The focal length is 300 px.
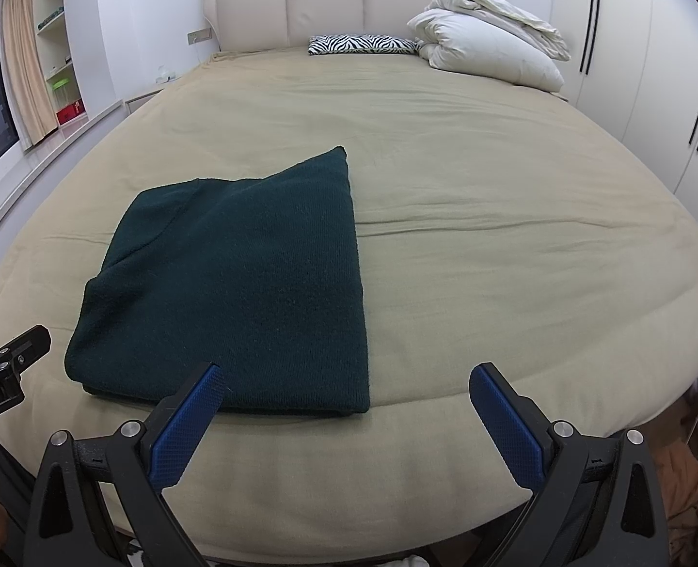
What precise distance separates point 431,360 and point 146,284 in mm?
241

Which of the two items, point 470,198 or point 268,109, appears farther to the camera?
point 268,109

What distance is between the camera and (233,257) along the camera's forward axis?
23.7cm

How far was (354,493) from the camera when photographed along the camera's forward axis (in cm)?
15.2

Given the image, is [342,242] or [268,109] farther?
[268,109]

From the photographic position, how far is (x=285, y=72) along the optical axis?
775 mm

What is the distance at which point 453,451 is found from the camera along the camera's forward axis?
0.17 meters

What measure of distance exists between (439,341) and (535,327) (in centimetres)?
9.6

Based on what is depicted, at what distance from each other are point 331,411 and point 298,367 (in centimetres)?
3.6

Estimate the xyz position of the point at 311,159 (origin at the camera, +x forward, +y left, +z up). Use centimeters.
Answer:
(34.2, 4.5, 14.8)

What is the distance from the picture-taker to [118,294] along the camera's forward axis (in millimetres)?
210

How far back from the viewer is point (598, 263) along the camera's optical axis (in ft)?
0.88

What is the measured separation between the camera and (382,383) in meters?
0.20

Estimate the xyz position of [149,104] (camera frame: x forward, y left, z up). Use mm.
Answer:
(686, 639, 569)

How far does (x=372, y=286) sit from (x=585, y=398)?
213mm

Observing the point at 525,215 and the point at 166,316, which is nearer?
the point at 166,316

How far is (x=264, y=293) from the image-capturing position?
0.22m
